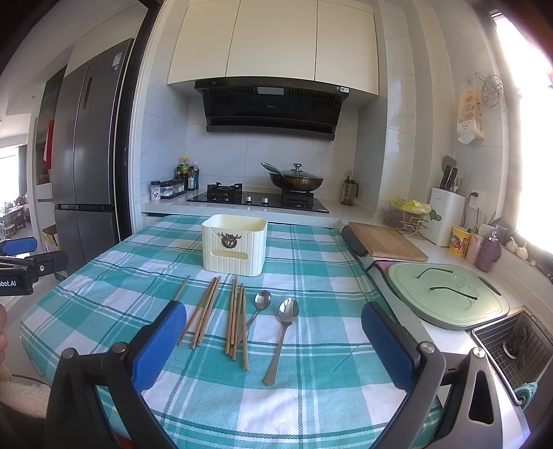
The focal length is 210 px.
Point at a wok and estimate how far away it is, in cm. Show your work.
Pixel: (296, 180)
Edges: (270, 177), (321, 178)
Size in pixels = √((321 − 270)² + (178 − 177)²) = 51 px
Real size ≈ 28.3 cm
Distance = focal length × real size / size in pixels = 210 × 28.3 / 51 = 116.5 cm
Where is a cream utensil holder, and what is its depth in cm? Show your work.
Pixel: (233, 240)
Edges: (202, 241), (265, 248)
Size in pixels = √((265 − 202)² + (248 − 241)²) = 63 px
Real size ≈ 15.9 cm
Distance = focal length × real size / size in pixels = 210 × 15.9 / 63 = 53.0 cm
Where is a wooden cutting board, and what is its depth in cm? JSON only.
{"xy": [381, 240], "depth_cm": 63.8}
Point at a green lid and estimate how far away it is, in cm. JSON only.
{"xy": [444, 307], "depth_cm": 30.1}
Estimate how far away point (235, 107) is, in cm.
113.8
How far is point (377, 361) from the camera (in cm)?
28.4
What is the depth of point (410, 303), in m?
0.332
